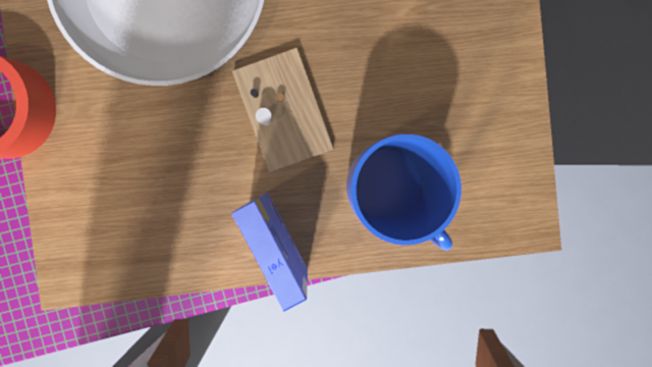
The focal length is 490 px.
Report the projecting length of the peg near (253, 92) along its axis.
0.014 m
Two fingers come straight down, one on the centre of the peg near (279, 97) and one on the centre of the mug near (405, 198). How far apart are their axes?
0.134 m
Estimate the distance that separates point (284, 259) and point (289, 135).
0.144 m
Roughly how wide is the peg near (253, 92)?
0.007 m
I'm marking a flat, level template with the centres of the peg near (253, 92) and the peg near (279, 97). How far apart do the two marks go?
0.024 m
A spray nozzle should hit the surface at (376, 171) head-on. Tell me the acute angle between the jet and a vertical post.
0°
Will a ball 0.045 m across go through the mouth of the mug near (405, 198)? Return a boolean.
True
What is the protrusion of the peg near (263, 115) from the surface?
0.024 m
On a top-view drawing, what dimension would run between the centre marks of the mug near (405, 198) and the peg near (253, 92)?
0.155 m
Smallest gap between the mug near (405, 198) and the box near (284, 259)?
0.065 m
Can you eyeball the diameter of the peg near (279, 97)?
0.008 m
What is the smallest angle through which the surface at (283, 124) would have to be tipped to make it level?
0°
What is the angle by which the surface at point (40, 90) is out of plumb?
0°
